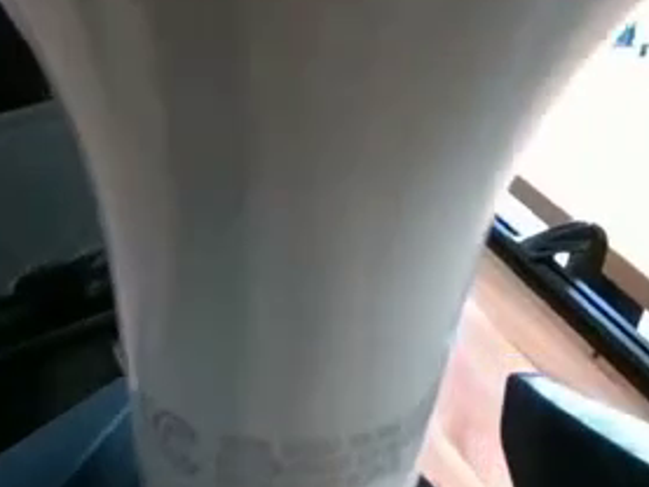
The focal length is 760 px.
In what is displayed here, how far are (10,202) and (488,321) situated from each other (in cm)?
44.0

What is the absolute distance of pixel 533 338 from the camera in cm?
52.6

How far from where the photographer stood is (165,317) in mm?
66

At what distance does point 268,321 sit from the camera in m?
0.06

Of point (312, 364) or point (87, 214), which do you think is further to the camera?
point (87, 214)

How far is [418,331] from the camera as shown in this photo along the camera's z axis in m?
0.07

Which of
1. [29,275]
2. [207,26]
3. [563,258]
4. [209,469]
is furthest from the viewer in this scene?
[563,258]

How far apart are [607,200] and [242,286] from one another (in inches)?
29.84

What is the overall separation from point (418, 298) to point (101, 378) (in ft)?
0.38

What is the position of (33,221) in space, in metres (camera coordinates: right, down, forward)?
(-0.052, -0.004, 0.133)

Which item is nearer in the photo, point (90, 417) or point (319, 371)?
point (319, 371)

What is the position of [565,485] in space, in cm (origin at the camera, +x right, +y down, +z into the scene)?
(2.8, 2.8, 9.0)

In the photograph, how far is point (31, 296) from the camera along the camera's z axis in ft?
0.47

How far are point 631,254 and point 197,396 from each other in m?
0.67

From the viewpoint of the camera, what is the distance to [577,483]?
0.09 metres

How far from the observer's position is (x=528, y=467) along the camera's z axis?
0.326ft

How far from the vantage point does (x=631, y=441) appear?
82mm

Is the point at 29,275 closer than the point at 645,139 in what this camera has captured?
Yes

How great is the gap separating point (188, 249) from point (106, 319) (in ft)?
0.37

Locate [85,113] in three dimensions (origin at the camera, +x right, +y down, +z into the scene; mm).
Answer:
(-18, -10, 58)

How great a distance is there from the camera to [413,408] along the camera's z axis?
7.5 cm

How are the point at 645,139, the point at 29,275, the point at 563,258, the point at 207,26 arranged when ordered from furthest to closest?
the point at 645,139, the point at 563,258, the point at 29,275, the point at 207,26

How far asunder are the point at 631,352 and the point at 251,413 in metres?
0.48
